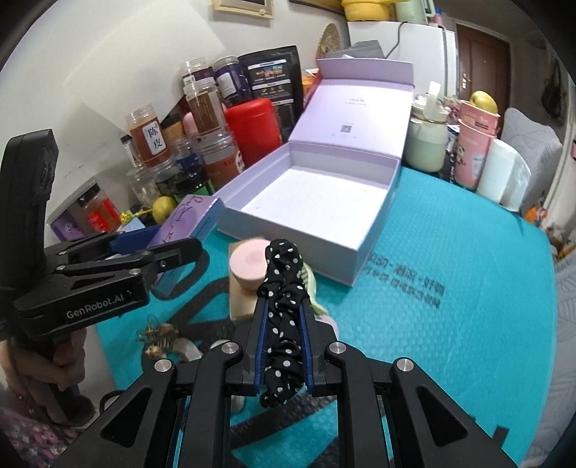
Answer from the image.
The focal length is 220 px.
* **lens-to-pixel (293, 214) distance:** 0.337 m
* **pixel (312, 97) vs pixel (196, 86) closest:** Pixel (196, 86)
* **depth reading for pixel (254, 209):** 0.364 m
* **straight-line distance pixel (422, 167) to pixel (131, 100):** 0.603 m
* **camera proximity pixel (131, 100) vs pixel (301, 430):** Pixel (301, 430)
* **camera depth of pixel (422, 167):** 0.375 m
